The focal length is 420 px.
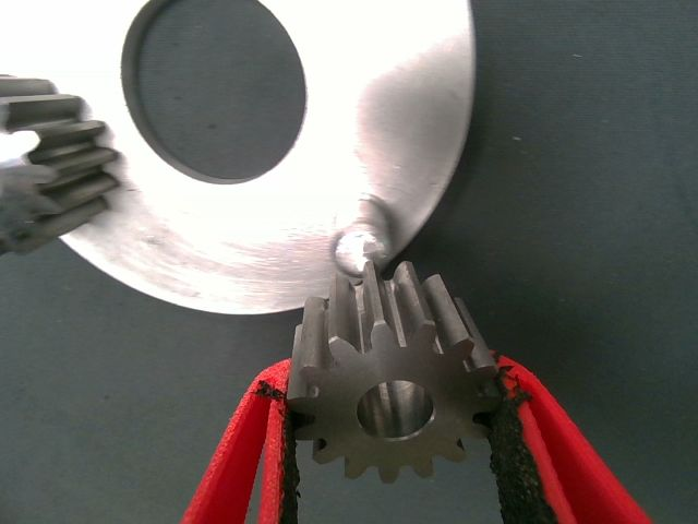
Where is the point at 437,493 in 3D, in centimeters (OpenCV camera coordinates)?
(3.6, 10.5, 18.3)

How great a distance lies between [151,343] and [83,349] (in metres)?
0.027

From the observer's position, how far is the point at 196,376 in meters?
0.158

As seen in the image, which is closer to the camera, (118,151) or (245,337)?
(118,151)

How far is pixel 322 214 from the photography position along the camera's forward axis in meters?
0.124

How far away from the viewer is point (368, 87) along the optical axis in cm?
11.1

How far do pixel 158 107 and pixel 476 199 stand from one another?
9.8 centimetres

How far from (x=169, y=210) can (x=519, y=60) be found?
0.109 metres

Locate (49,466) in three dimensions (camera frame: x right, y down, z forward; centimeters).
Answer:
(-13.2, 9.1, 18.0)

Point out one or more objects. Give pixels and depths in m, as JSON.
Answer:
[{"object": "round silver plate", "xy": [404, 131], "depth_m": 0.115}, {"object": "short bare peg", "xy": [359, 249], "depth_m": 0.118}, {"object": "smaller gear", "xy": [384, 407], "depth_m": 0.089}]

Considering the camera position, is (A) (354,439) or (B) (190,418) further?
(B) (190,418)

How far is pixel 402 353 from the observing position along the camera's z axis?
76 mm

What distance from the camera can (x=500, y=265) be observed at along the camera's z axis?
0.139 meters

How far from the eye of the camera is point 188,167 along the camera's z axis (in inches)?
4.96

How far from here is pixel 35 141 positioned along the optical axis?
0.093 m

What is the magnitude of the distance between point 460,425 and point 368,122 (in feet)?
0.258

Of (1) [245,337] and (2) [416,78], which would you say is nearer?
(2) [416,78]

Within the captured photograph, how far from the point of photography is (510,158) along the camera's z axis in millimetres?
125
